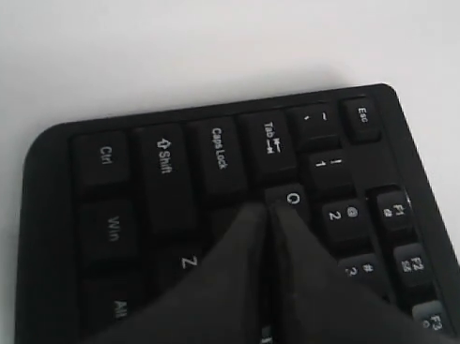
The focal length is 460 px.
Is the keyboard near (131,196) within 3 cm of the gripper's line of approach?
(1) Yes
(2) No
(2)
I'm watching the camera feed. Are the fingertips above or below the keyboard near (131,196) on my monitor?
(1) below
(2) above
(1)
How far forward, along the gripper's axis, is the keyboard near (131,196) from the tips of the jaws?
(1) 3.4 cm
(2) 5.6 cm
(1)
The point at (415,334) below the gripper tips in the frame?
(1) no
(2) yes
(2)
